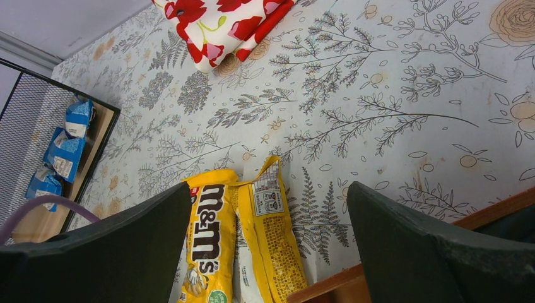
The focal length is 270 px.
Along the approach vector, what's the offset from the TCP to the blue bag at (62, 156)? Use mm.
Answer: ~174 mm
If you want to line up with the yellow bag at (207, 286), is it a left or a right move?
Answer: Left
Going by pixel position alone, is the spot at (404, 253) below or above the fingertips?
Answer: Below
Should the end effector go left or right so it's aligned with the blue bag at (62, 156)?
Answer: Left
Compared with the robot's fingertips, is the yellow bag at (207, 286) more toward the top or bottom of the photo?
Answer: Bottom
